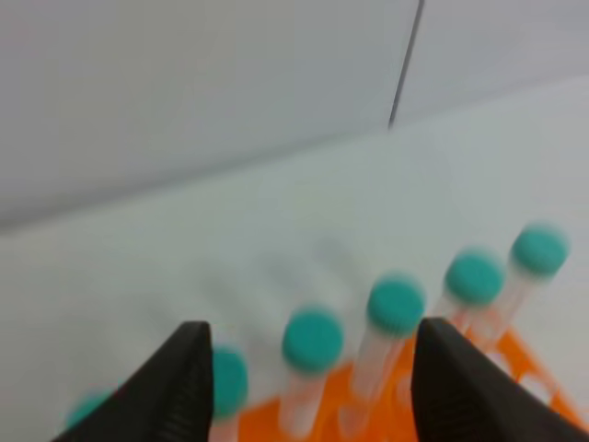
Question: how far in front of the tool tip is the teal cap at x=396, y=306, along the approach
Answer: Projected onto the approach axis, the distance from the fingertips to the teal cap at x=396, y=306 comes to 0.081 m.

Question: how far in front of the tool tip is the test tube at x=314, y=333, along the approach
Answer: Projected onto the approach axis, the distance from the fingertips to the test tube at x=314, y=333 comes to 0.067 m.

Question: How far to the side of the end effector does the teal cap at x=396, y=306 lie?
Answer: The TCP must translate sideways to align with the teal cap at x=396, y=306, by 0.034 m right.

